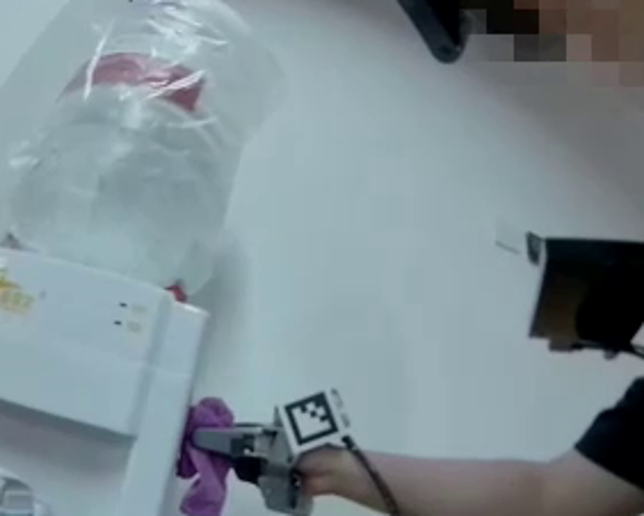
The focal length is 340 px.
the cloth located at (x=204, y=462) depth value (centimetres) = 36
distance camera to the spot at (x=320, y=304) (centimetres) = 74
the spot at (x=314, y=277) depth (centimetres) = 77
the spot at (x=108, y=222) observed depth (centimetres) = 28
the spot at (x=28, y=437) z-depth (centimetres) = 15
closer to camera (the spot at (x=227, y=129) vs the spot at (x=430, y=389)) = spot at (x=227, y=129)
viewer distance to the spot at (x=368, y=437) (centimetres) = 65
